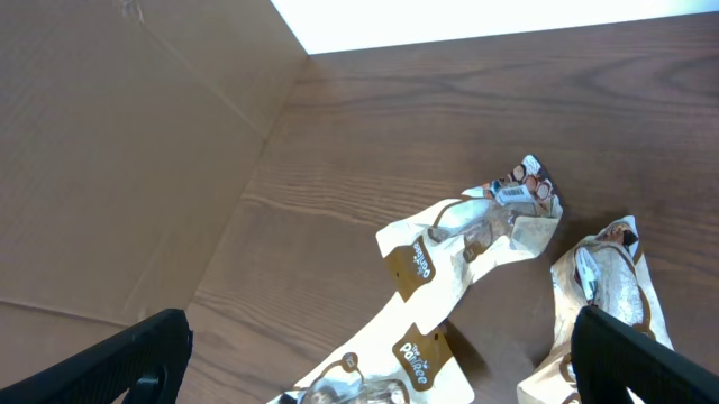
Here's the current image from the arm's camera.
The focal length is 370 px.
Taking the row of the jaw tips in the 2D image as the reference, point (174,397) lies below it.
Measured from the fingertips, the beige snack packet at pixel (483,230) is 34.9cm away.
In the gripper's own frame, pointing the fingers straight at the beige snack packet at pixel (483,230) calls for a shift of 13.8cm right and 13.9cm down.
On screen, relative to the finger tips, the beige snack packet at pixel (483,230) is higher.
